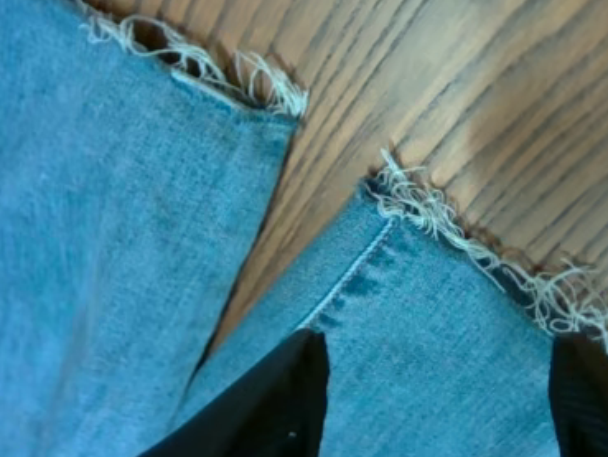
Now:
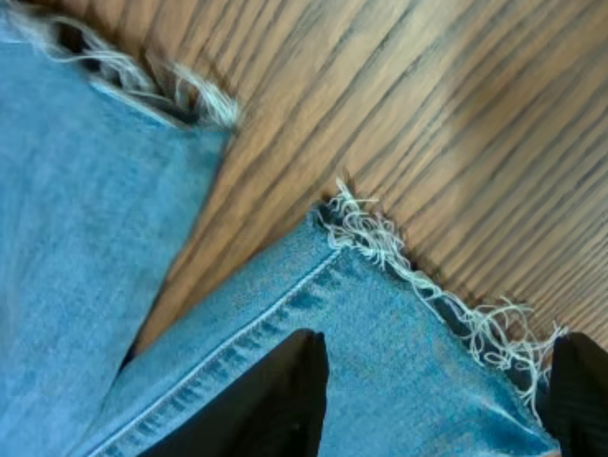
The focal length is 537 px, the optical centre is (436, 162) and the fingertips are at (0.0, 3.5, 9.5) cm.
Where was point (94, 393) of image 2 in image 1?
[163, 411]
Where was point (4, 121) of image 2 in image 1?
[87, 123]
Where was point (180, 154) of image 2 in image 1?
[246, 139]
